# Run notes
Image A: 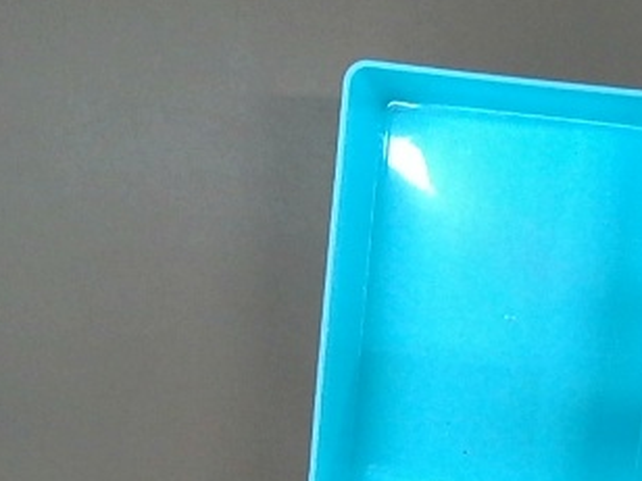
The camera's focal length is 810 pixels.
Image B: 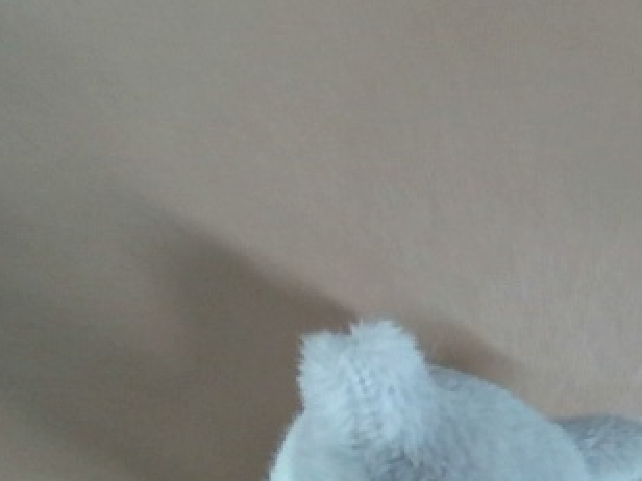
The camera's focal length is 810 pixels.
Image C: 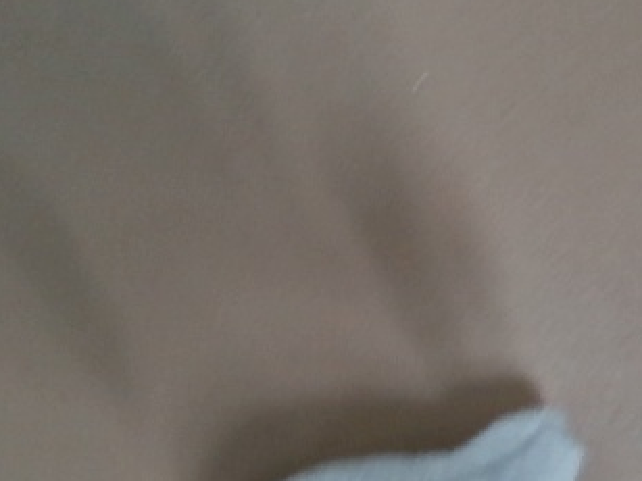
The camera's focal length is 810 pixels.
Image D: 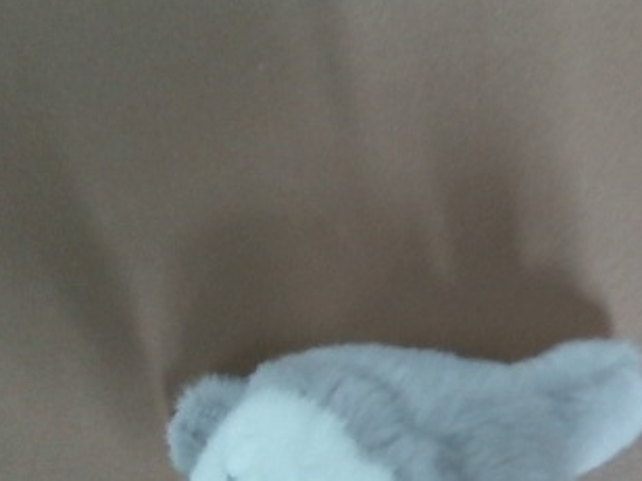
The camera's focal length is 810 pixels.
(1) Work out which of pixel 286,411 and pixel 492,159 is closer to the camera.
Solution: pixel 286,411
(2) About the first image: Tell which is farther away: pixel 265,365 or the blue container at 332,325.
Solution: pixel 265,365
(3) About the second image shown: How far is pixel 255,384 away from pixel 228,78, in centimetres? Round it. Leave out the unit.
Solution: 9
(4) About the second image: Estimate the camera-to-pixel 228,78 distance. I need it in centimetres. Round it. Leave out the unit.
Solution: 24
